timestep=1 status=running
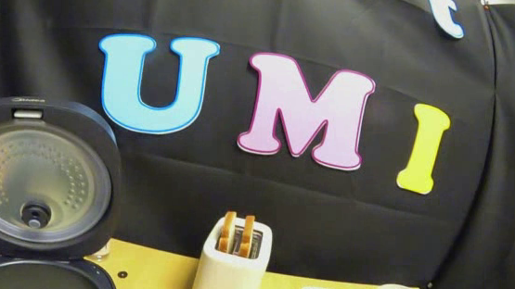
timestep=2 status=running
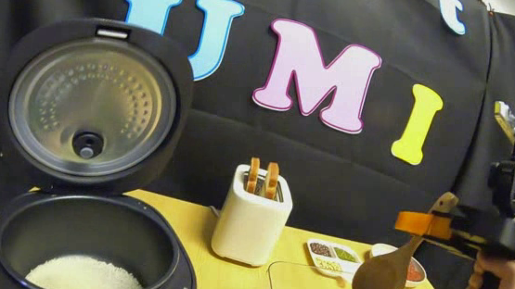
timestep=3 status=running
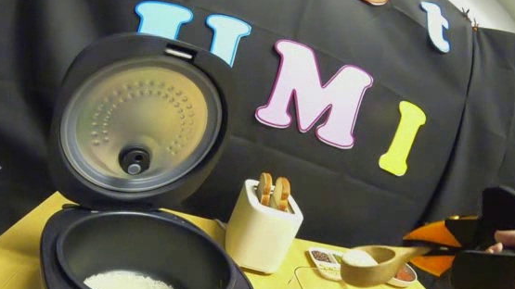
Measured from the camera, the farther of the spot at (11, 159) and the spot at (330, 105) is the spot at (330, 105).
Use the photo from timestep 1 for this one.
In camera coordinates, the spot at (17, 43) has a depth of 64.9 cm.
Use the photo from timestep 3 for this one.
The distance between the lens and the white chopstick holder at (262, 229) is 58.2 cm.
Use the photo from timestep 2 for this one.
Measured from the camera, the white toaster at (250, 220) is 54.1 cm away.
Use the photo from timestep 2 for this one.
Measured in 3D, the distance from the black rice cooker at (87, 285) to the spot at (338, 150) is 76.3 cm.
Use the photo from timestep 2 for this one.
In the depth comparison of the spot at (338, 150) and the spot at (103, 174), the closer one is the spot at (103, 174).
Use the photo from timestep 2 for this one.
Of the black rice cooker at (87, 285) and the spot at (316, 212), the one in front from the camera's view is the black rice cooker at (87, 285).
